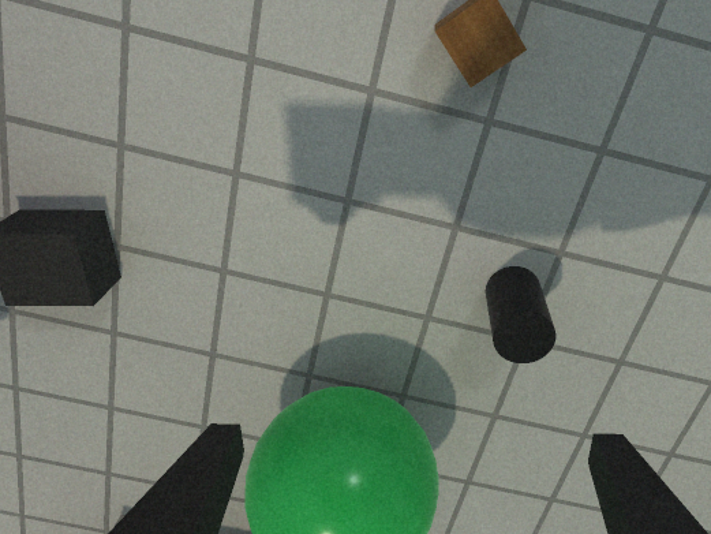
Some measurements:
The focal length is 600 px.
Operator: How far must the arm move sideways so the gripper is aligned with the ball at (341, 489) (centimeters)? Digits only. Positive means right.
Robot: -2.2
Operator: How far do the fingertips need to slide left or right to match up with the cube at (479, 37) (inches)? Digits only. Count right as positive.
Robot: 0.6
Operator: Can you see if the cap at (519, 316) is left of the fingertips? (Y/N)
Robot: N
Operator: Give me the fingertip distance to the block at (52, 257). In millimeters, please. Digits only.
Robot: 133
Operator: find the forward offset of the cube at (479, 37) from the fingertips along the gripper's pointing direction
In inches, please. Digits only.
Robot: 2.6
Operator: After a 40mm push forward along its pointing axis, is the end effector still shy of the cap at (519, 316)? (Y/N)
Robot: Y
